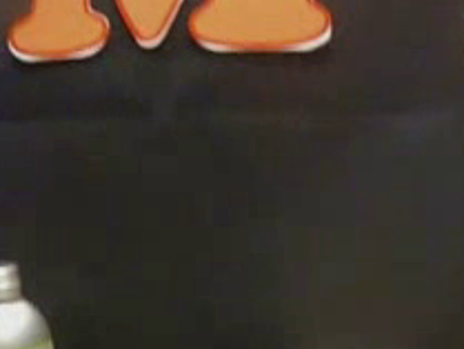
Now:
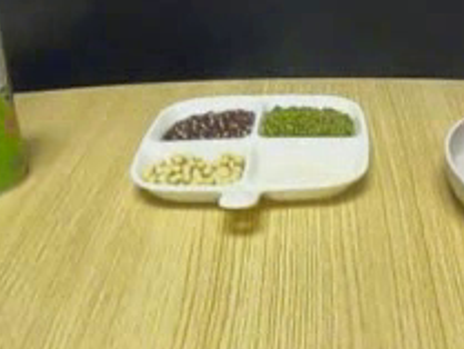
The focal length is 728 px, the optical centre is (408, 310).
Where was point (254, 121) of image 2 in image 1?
out of view
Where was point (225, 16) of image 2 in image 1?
[224, 315]
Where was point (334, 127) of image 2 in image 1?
out of view
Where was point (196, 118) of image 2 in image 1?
out of view
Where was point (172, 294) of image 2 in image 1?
out of view
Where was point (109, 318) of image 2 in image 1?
out of view
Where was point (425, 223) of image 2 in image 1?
out of view
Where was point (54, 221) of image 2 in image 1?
out of view
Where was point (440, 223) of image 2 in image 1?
out of view
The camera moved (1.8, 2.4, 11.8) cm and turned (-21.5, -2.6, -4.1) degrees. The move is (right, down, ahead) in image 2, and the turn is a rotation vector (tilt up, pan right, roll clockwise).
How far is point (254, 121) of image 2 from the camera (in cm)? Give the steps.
In image 1: out of view, so can't triangulate
Depth by eye ≈ 52.8 cm
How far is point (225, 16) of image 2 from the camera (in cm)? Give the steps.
In image 1: (224, 315)
Lens distortion: too large to triangulate
Depth by eye ≈ 65.1 cm
